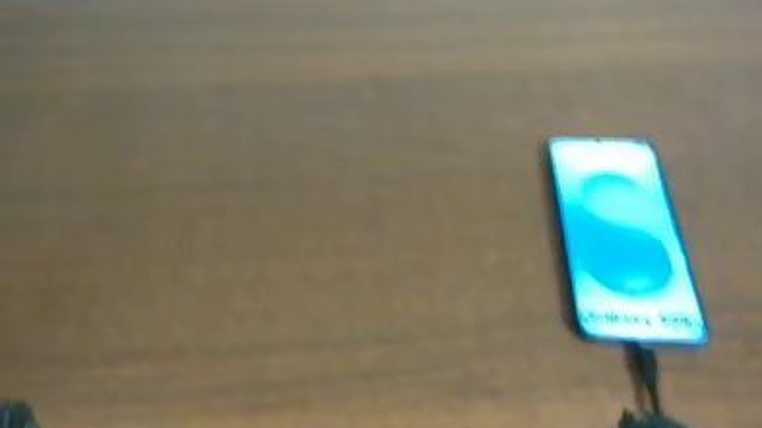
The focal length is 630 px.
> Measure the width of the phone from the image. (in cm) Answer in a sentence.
The width across the phone works out to 7.7 cm.
